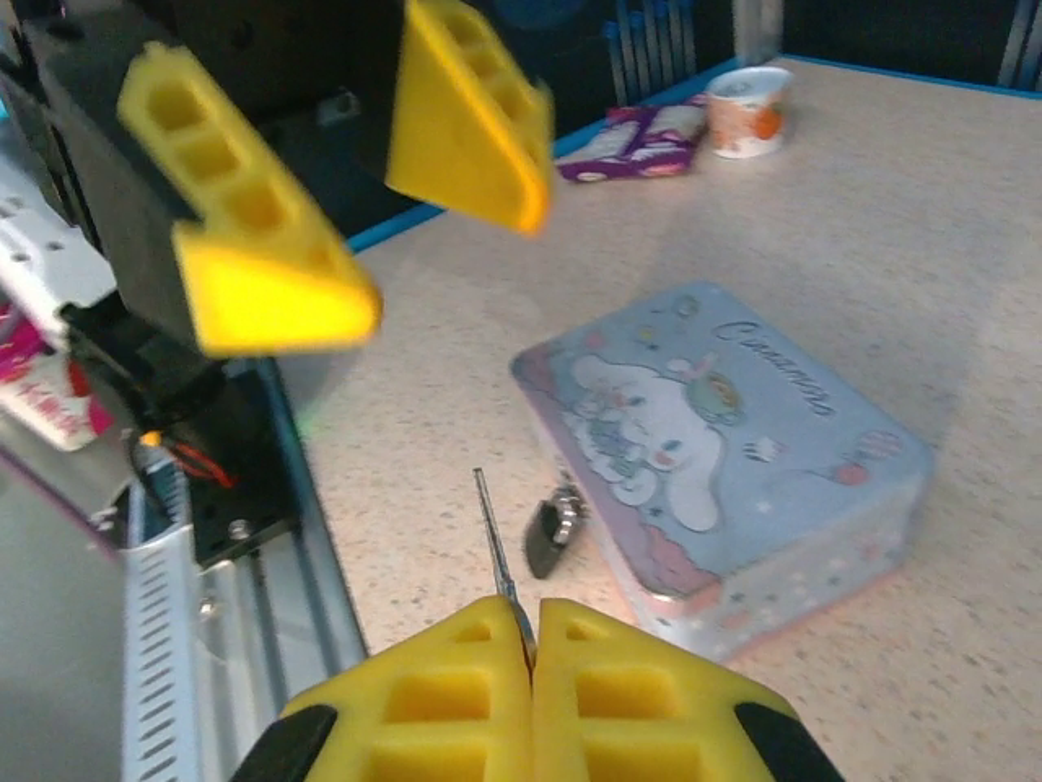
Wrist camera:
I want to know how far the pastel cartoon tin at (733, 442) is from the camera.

I'd say 10.9 inches.

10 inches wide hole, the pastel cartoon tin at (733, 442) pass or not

yes

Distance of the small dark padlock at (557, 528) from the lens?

Around 12.8 inches.

